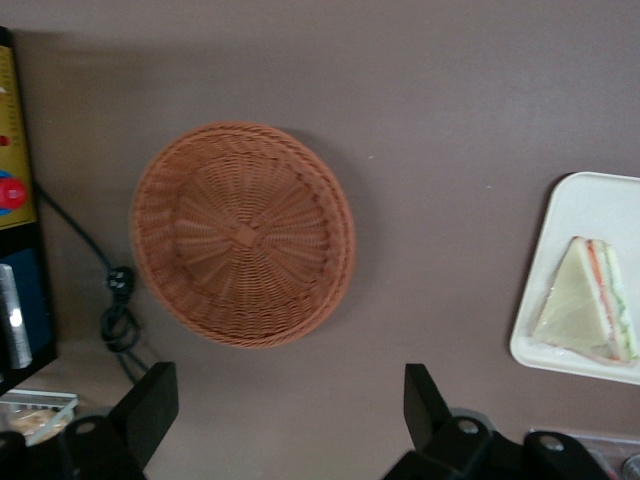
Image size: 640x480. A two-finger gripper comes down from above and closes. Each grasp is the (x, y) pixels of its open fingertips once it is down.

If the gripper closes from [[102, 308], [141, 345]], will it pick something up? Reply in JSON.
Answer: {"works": true}

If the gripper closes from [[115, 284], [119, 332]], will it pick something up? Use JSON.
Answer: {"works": false, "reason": "too_narrow"}

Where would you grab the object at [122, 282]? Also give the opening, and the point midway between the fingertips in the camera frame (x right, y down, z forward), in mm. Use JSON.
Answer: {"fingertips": [[93, 307], [142, 310]], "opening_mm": 82, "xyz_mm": [-316, 98, 595]}

